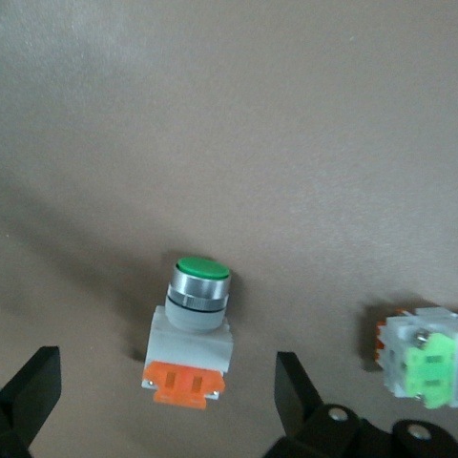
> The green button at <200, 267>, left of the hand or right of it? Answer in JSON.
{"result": "right"}
